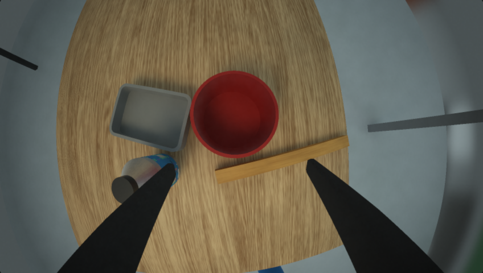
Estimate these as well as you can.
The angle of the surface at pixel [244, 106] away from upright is 90°.
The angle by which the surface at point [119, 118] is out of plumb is 1°.
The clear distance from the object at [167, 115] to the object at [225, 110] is 1.0 centimeters.
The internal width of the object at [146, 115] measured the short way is 8.7 centimeters.
